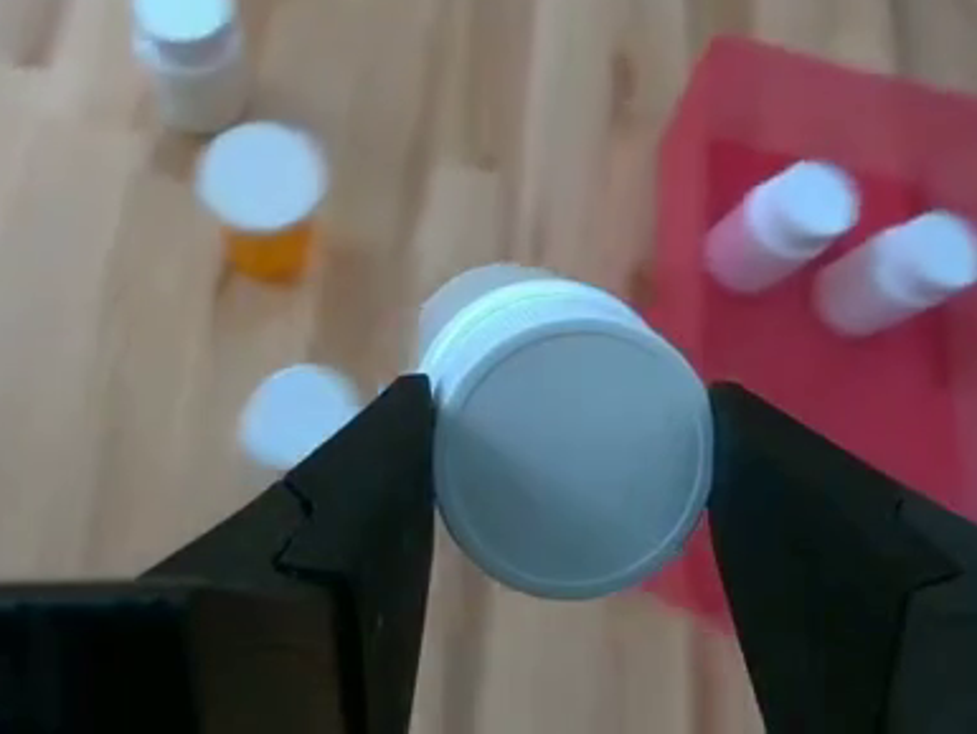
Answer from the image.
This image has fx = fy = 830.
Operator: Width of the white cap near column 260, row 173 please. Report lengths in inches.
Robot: Just about 1.8 in.
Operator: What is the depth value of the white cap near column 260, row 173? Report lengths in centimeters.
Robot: 30.6 cm, roughly.
